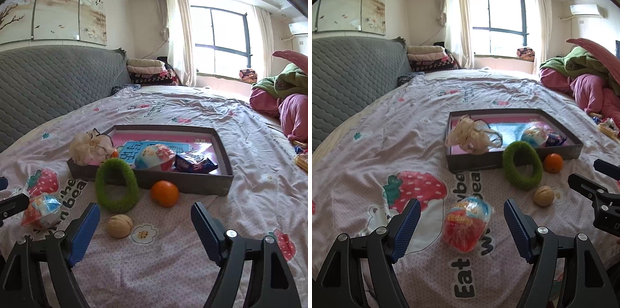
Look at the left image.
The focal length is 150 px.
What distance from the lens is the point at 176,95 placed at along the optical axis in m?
0.913

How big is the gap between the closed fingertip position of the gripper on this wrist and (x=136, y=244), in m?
0.069

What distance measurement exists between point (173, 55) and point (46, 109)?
2.417 m

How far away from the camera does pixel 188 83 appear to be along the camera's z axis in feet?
7.869

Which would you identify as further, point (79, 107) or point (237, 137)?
point (79, 107)

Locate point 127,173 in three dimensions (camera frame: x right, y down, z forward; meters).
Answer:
(-0.037, 0.027, 0.203)

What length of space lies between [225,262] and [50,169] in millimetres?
364

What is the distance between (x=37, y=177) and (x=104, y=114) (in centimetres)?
43.4

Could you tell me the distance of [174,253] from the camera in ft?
0.450

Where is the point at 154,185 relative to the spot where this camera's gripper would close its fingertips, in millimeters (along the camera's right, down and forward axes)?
(6, -3, 76)

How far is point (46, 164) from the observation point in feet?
0.985

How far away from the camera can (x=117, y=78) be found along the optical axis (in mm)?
1470

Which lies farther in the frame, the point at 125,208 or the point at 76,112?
the point at 76,112

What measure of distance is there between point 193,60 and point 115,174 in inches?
109.80

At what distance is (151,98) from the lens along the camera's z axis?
86.0cm

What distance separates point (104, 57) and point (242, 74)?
8.176 feet

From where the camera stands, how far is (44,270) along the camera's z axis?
0.099 meters

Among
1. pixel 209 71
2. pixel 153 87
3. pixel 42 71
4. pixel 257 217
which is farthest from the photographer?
pixel 209 71

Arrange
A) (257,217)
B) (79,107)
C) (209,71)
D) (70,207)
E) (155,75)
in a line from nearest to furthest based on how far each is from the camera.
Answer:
(257,217)
(70,207)
(79,107)
(155,75)
(209,71)

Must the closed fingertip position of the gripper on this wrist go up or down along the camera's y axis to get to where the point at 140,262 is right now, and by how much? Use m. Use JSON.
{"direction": "down", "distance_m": 0.073}

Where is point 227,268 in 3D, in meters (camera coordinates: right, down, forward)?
(0.034, 0.050, 0.043)

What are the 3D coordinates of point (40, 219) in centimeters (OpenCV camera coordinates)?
(-15.7, 8.8, 13.9)

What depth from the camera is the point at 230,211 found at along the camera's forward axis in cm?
17.7

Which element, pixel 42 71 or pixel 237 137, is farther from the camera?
pixel 42 71

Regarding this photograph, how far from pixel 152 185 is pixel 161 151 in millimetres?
56

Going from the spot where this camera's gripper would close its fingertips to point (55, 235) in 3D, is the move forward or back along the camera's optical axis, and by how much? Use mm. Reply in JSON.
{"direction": "back", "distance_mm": 65}

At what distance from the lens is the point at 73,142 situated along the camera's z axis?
23.7 centimetres
